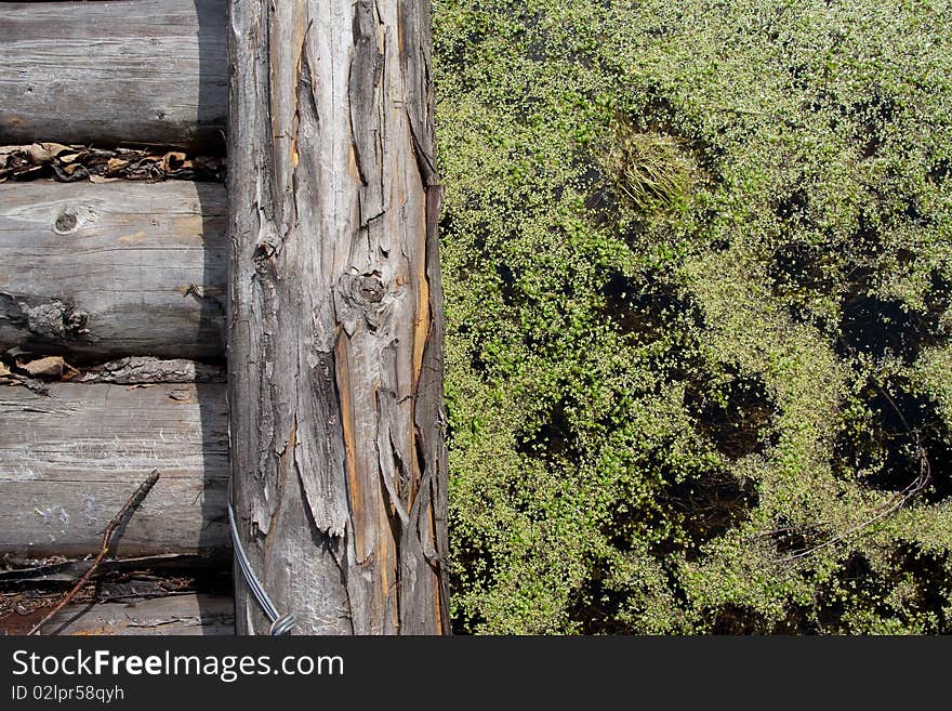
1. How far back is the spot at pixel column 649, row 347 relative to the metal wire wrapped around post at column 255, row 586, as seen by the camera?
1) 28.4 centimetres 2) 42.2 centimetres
1
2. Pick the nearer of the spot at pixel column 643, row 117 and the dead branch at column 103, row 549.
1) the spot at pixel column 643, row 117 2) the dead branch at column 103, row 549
2
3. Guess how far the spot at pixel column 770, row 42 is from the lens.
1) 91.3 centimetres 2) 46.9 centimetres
1
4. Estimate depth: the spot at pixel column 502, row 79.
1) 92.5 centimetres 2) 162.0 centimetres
1
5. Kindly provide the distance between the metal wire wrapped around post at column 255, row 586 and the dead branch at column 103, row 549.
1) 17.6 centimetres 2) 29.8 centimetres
1
